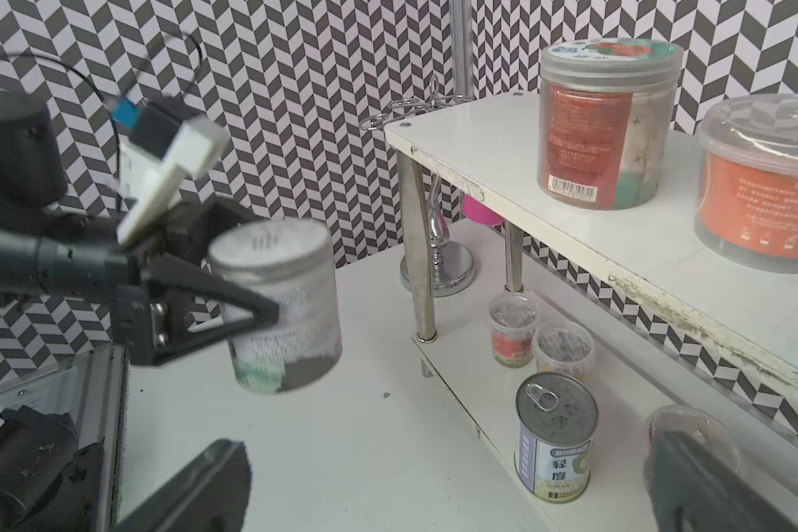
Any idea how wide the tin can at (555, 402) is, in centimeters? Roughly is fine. approx. 6cm
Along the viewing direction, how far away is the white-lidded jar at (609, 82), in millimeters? approx. 237mm
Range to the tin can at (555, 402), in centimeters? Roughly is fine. approx. 39cm
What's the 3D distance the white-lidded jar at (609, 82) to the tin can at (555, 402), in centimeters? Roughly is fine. approx. 28cm
